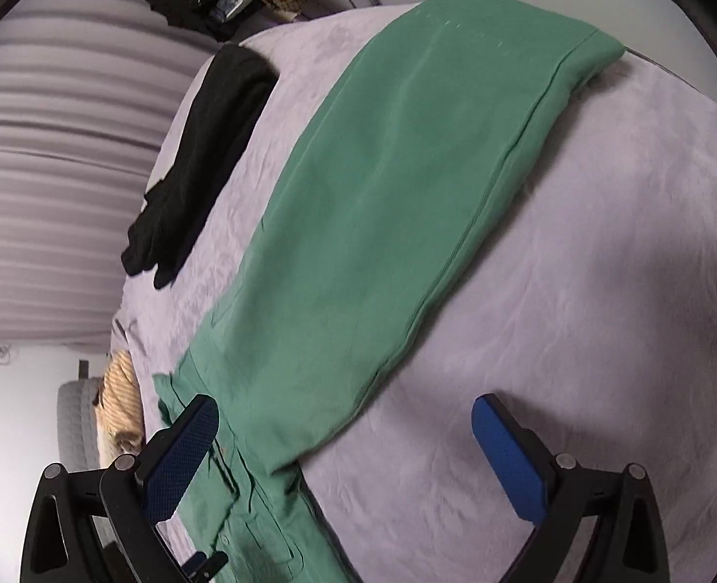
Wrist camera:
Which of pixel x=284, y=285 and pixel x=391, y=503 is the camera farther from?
Pixel x=284, y=285

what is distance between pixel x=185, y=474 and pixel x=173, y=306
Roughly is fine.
19 in

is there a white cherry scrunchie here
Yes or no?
No

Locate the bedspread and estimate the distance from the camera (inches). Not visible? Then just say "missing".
x=572, y=320, 4 in

